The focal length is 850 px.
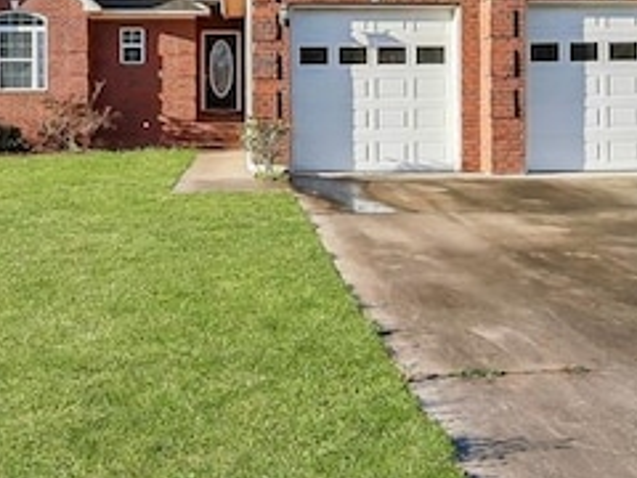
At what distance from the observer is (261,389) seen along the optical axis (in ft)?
13.3

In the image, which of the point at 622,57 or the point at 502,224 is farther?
the point at 622,57

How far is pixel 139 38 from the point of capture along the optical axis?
1979 centimetres

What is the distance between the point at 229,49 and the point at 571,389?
17129 mm

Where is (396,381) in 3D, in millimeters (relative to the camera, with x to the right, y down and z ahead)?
(364, 654, 4208)

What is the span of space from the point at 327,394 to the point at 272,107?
9.12 m

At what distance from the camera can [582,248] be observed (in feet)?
24.9

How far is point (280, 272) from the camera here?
6.30m

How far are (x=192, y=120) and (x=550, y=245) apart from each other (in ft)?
44.7

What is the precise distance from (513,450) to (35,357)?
2.44 metres

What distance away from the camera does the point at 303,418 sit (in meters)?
3.74

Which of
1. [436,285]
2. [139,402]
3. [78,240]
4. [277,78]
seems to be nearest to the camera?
[139,402]

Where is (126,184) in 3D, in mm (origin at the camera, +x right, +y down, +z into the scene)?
(-2610, -754, 11413)

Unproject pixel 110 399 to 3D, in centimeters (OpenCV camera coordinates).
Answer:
(-95, 71, 394)

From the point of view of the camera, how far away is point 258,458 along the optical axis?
3374mm

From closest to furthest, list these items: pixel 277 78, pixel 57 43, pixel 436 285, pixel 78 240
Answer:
1. pixel 436 285
2. pixel 78 240
3. pixel 277 78
4. pixel 57 43

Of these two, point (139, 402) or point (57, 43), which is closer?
point (139, 402)

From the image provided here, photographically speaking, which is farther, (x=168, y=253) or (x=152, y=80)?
(x=152, y=80)

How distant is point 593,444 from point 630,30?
10.8m

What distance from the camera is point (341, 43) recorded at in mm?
12869

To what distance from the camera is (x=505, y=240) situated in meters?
7.96

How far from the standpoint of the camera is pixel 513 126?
1275 centimetres

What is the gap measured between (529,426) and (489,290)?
2.36 meters
